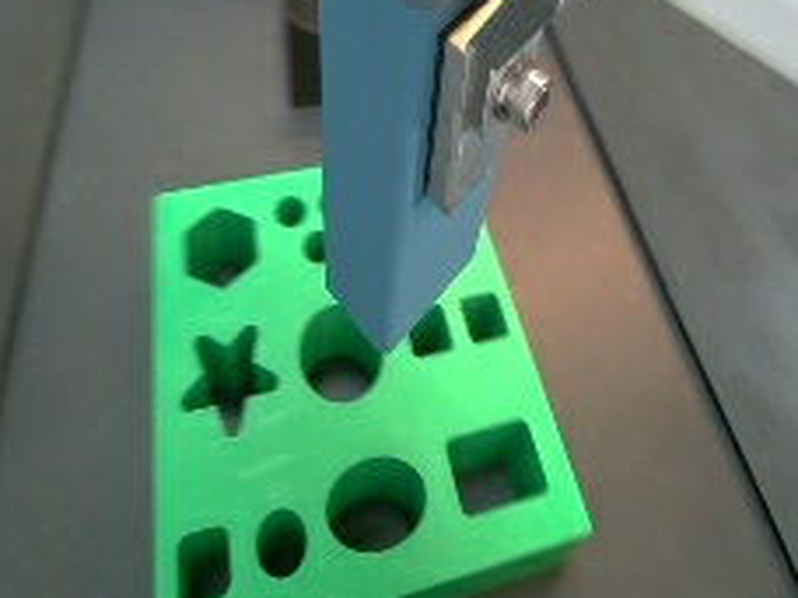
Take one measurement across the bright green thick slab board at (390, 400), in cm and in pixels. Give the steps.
True span ≈ 22.6 cm
Opposite edges: (155, 440), (535, 377)
Span in the image = √((535 − 155)² + (440 − 377)²) = 385 px
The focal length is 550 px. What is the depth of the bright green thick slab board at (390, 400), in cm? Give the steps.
Depth = focal length × true span ÷ span in the image = 550 × 22.6 ÷ 385 = 32.3 cm
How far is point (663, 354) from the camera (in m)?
0.412
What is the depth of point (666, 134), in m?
0.475
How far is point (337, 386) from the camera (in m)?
0.380
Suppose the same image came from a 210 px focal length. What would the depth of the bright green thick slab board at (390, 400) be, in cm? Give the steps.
Depth = focal length × true span ÷ span in the image = 210 × 22.6 ÷ 385 = 12.3 cm
